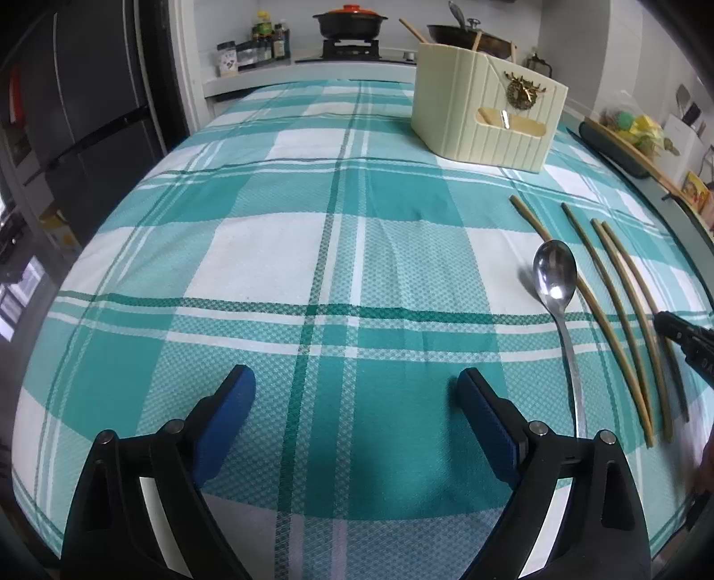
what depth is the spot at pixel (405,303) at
5.4 in from the camera.
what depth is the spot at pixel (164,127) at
20.3 in from the camera.
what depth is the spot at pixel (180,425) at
2.6 in from the camera.
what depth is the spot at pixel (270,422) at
3.9 in from the camera.
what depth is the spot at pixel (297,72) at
19.6 in from the camera.
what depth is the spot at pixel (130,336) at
4.7 in from the camera.
